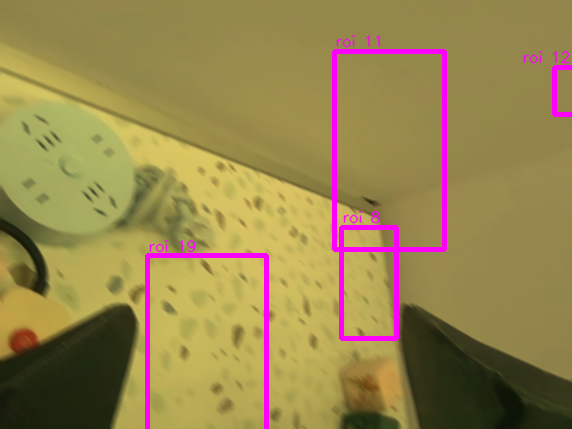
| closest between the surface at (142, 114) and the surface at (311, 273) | the surface at (142, 114) |
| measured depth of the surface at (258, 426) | 459 mm |
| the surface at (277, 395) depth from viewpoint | 493 mm |
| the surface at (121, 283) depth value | 375 mm |
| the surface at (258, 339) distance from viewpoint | 493 mm |
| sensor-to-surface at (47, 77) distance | 372 mm |
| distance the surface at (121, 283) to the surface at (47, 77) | 175 mm |
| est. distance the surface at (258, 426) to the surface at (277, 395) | 43 mm |
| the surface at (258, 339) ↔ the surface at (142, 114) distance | 261 mm |
